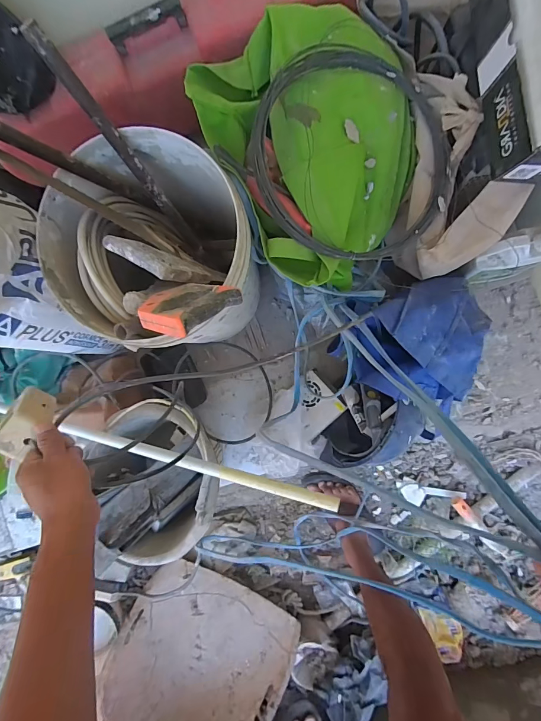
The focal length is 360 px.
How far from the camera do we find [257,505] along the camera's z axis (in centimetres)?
96.7

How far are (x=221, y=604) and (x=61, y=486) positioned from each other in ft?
2.464

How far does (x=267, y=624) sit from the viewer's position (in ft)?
2.998

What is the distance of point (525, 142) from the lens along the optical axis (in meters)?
0.432

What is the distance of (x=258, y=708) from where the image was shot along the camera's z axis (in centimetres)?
87.8

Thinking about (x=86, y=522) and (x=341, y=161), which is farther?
(x=341, y=161)

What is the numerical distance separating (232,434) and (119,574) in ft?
1.531

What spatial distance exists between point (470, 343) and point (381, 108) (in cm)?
41.5

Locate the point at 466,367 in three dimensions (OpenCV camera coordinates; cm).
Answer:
(34.8, 1.2, 63.1)

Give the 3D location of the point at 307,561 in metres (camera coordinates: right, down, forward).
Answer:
(0.099, 0.540, 0.957)

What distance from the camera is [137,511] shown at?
68.6 cm

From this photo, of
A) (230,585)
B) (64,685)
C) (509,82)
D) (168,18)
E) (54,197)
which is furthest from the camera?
(230,585)

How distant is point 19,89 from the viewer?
0.618 m

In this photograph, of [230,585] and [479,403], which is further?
[230,585]

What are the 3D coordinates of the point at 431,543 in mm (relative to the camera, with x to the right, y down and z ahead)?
(422, 480, 935)

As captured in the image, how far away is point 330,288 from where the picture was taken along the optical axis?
612mm

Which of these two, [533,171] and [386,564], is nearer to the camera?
[533,171]

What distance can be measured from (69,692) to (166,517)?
0.392 meters

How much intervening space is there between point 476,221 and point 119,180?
0.566 m

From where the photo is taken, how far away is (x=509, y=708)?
811 mm

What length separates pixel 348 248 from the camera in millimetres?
558

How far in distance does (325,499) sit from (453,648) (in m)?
0.748

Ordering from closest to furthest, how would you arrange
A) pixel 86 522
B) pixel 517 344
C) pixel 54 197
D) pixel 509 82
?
pixel 86 522 < pixel 509 82 < pixel 54 197 < pixel 517 344
